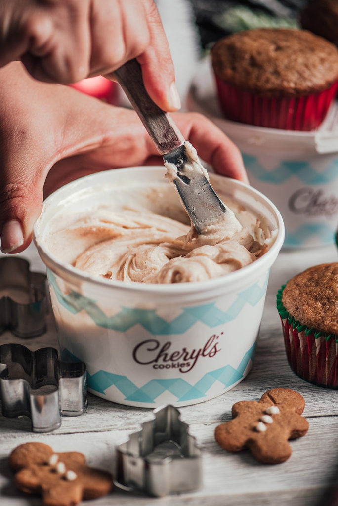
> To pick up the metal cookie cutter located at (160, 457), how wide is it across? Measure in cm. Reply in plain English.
Something like 3.5 cm.
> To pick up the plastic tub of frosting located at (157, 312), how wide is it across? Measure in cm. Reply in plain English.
It's about 11.7 cm across.
